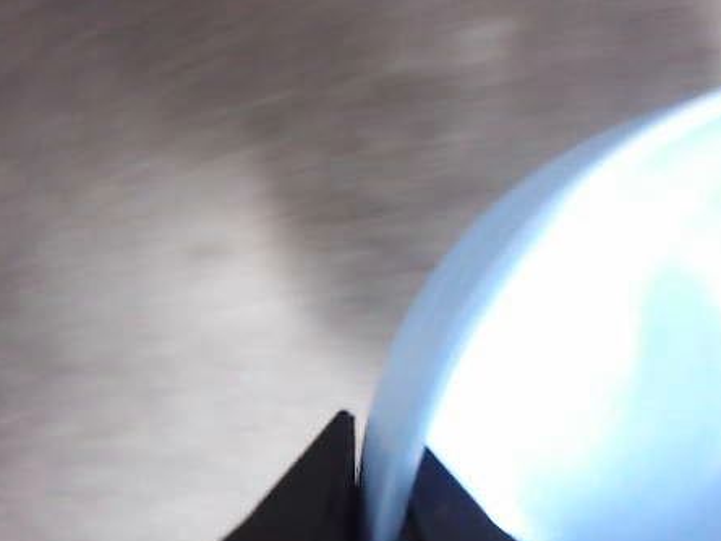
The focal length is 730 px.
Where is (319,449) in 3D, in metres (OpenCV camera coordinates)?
(-0.006, 0.026, 0.106)

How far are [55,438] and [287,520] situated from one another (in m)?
0.115

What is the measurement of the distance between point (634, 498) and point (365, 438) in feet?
0.272

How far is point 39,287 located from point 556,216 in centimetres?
12.9

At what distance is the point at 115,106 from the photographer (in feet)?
0.553

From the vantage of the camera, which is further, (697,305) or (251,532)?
(697,305)

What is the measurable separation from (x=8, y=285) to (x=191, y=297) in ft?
0.134

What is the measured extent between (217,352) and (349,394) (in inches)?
1.50

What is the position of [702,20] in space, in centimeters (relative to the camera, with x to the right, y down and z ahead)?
(9.7, -7.1, 20.8)

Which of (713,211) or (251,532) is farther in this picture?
(713,211)

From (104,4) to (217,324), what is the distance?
3.12 inches

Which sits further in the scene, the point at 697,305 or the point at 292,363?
the point at 292,363

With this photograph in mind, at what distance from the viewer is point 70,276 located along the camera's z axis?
17.4cm

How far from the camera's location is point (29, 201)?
168 mm

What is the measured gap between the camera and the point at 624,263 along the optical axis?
0.154 metres

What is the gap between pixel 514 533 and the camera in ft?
0.508

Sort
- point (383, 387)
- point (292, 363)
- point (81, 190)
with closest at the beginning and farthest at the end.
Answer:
point (383, 387), point (81, 190), point (292, 363)

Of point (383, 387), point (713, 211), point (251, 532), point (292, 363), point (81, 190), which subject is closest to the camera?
point (251, 532)

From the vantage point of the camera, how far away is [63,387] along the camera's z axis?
0.588 feet

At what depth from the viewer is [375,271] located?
0.196 m

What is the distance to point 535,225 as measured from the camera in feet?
0.295

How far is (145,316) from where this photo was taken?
181mm

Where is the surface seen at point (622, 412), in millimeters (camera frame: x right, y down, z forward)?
(58, 31, 162)
